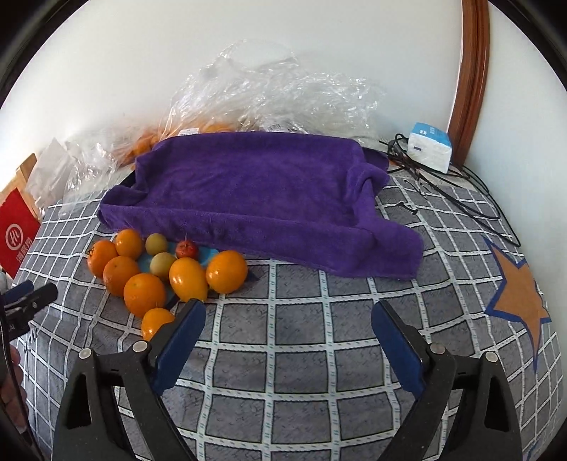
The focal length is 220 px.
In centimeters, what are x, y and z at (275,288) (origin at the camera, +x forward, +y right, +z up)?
(17.8, -1.0, -3.9)

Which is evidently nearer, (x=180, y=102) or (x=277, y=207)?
(x=277, y=207)

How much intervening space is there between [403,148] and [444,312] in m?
0.385

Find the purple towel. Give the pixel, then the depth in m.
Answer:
(255, 192), 0.258 m

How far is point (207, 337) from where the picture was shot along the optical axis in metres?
0.147

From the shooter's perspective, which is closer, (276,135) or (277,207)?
(277,207)

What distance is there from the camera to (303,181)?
27.0 cm

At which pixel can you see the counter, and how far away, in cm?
(301,372), 13.1 cm

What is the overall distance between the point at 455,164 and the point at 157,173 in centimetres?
61.6

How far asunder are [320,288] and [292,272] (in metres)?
0.028

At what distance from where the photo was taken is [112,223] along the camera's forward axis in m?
0.214

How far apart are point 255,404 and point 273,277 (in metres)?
0.105

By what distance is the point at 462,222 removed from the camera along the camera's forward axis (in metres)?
0.231

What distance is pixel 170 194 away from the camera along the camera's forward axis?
10.26 inches

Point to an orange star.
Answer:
[517,291]

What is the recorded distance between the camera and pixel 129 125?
40.7 centimetres

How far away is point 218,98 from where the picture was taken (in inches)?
14.19

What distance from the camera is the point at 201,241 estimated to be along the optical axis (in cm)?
20.1

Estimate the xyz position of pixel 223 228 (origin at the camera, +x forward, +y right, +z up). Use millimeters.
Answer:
(187, -57, 12)
